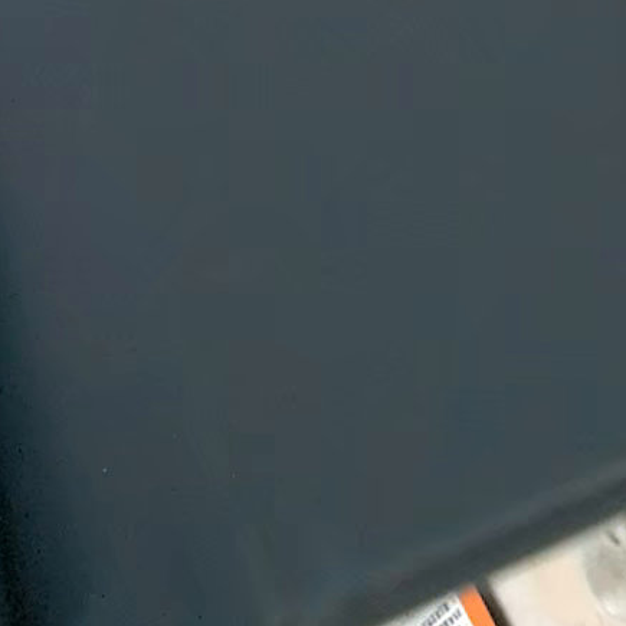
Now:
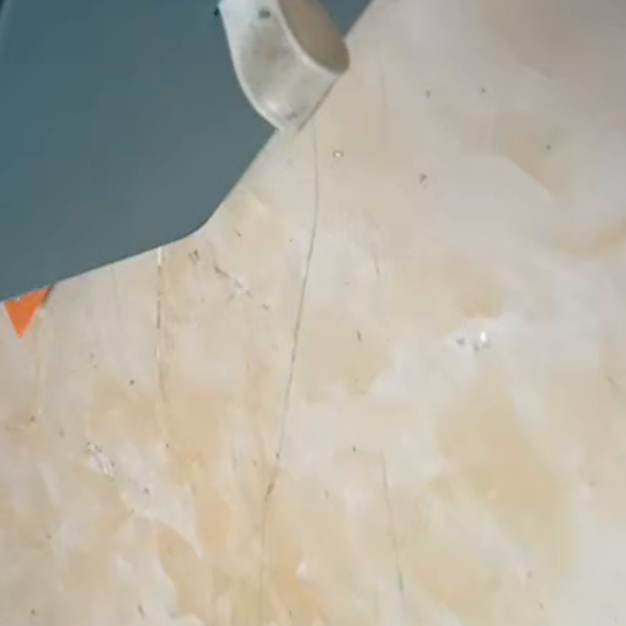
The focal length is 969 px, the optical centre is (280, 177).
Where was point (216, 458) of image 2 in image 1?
out of view
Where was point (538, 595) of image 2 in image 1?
out of view
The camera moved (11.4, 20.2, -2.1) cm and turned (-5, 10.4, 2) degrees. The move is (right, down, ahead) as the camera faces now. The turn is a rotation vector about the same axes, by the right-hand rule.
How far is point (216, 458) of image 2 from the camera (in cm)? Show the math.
In image 1: out of view, so can't triangulate
Depth by eye ≈ 25.6 cm
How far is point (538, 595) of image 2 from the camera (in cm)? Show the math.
In image 1: out of view, so can't triangulate
Depth by eye ≈ 17.9 cm
